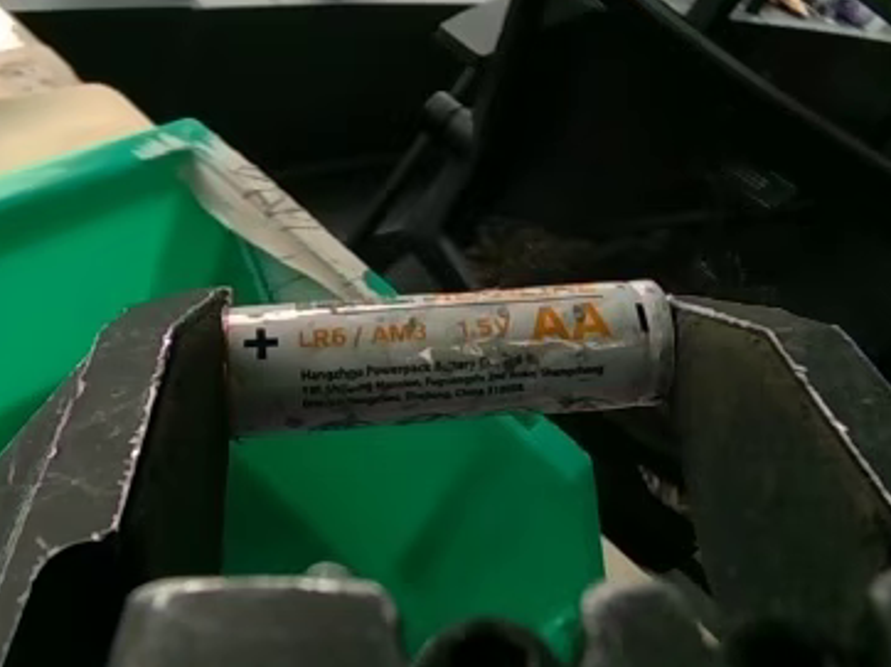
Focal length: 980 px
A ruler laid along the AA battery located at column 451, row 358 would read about 4.6cm.
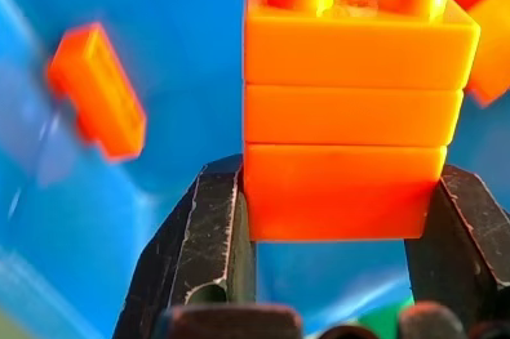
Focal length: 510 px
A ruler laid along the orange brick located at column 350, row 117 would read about 3.4cm.
